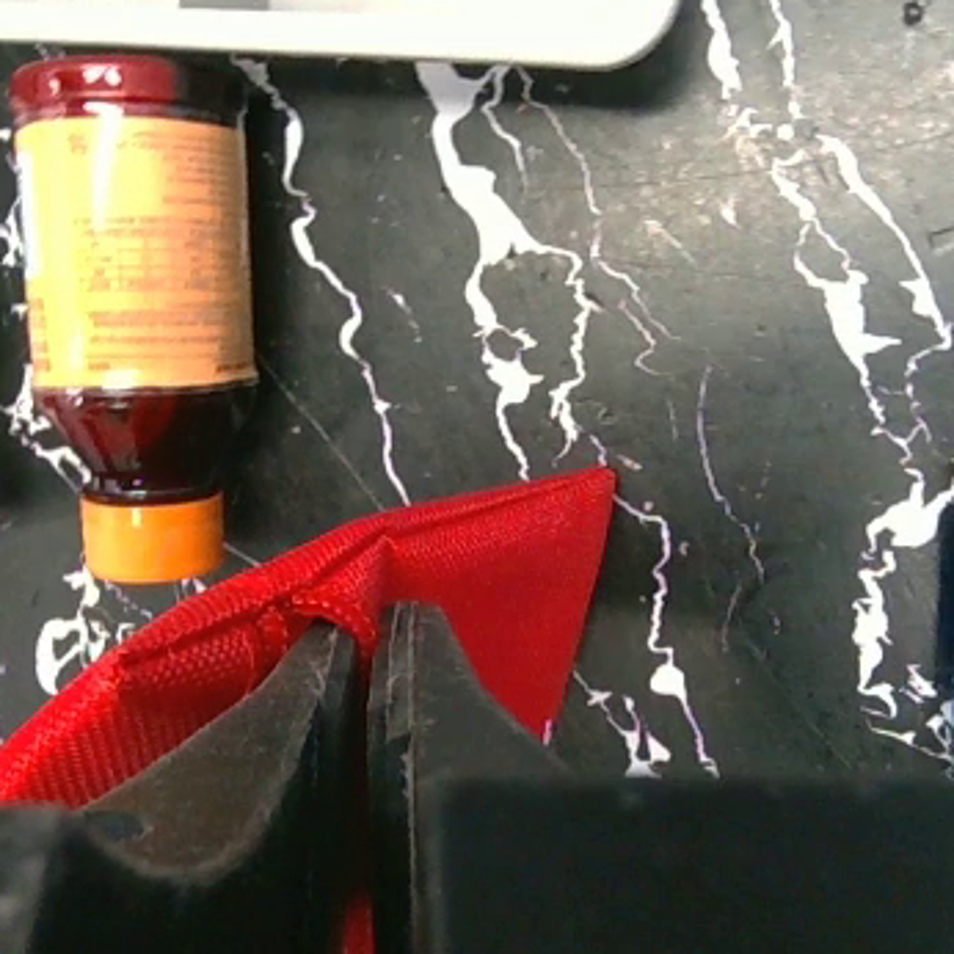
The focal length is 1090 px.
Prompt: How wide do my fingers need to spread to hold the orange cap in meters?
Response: 0.015

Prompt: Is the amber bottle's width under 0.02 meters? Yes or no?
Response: no

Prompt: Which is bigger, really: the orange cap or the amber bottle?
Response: amber bottle

